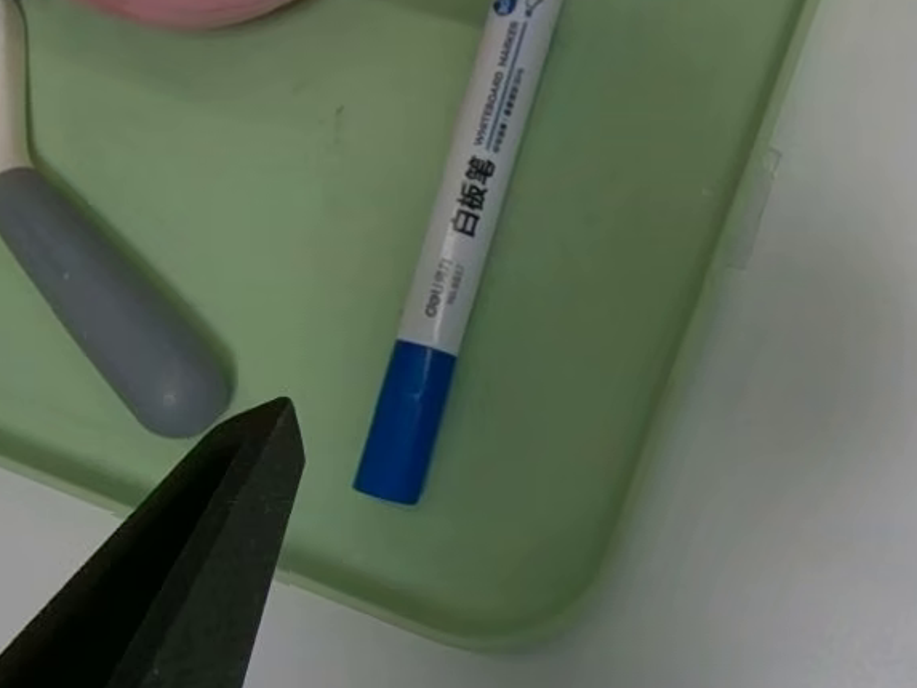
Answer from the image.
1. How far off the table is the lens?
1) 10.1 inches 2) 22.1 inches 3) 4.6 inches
1
